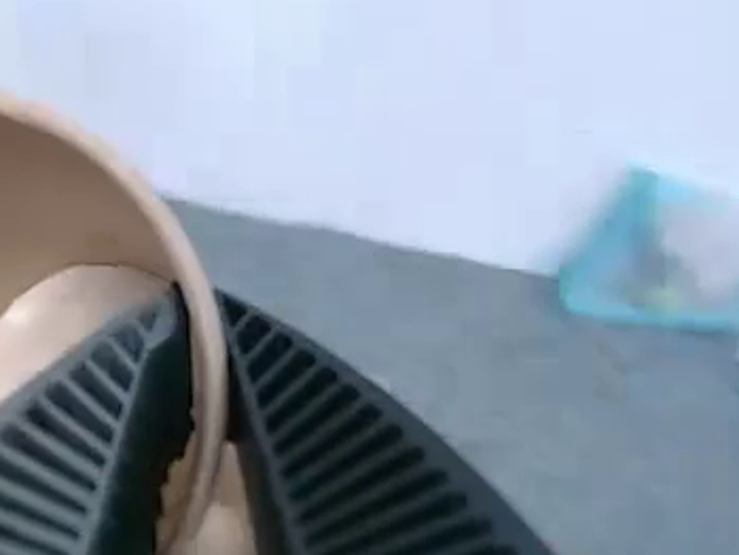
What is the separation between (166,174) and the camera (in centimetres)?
55.4

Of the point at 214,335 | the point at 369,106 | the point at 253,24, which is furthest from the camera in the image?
the point at 369,106

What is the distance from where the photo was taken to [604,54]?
562mm

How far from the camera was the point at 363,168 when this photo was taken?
0.594 meters

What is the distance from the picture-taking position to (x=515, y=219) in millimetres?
672

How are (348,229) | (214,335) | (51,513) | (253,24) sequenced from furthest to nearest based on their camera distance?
(348,229) > (253,24) > (214,335) > (51,513)

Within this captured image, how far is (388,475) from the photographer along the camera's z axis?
99 mm

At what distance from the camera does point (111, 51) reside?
0.472 metres

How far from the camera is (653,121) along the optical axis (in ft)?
2.039

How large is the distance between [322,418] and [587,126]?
53.5 centimetres

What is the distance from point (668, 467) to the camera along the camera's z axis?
695 mm

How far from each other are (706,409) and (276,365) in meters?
0.707

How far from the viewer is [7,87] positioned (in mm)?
474

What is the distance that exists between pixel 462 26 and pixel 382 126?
0.079 meters

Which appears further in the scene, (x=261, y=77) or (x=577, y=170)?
(x=577, y=170)

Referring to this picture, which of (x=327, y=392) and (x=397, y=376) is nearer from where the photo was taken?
(x=327, y=392)

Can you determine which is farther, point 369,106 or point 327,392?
point 369,106

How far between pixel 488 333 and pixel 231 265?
0.198 m

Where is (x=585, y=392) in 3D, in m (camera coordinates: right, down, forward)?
(0.150, 0.080, 0.695)

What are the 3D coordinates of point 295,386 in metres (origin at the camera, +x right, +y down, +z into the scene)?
(-0.008, 0.012, 0.110)

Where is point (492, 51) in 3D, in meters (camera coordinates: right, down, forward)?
(0.069, -0.127, 0.539)

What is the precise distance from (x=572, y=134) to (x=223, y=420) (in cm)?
52.6
